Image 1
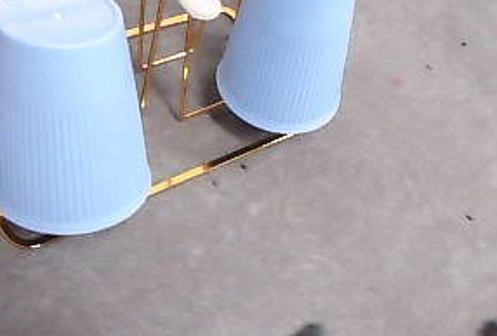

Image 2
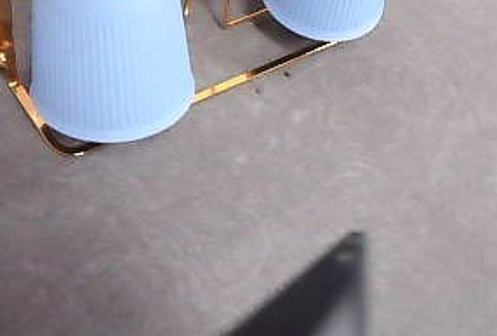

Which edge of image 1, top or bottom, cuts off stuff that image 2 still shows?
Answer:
bottom
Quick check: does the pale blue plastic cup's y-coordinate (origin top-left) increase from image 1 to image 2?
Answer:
no
